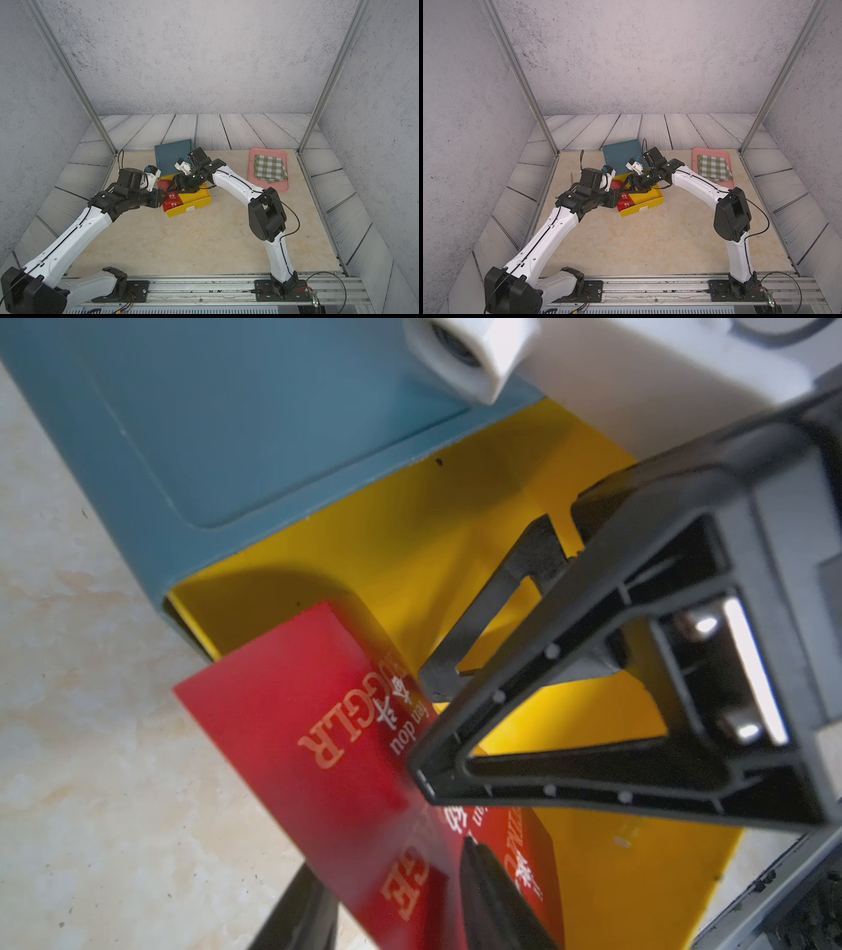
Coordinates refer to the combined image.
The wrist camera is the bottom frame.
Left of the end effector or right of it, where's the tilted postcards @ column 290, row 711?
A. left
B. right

A.

